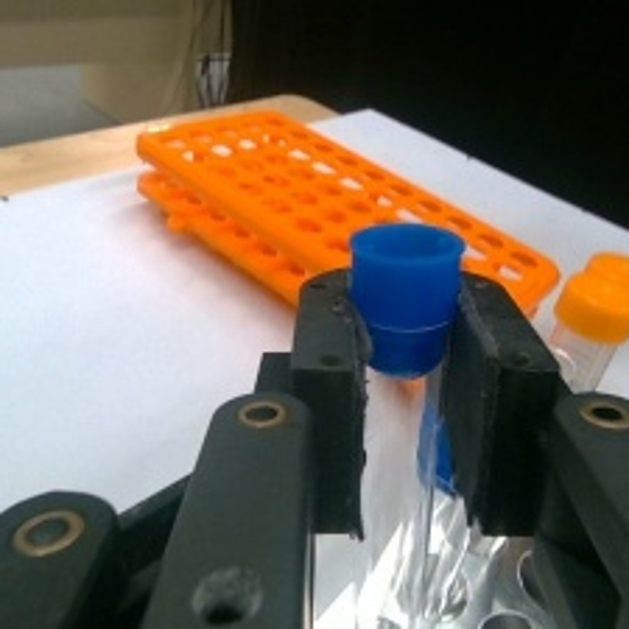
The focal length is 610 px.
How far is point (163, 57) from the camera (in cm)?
177.8
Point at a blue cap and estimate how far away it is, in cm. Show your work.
Pixel: (398, 320)
Edge pixels: (353, 300), (457, 300)
Size in pixels = 457 - 353 = 104 px
Real size ~ 1.7 cm
Distance = focal length * real size / size in pixels = 610 * 1.7 / 104 = 10.0 cm
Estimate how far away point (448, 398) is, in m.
0.10
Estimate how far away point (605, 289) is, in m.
0.17
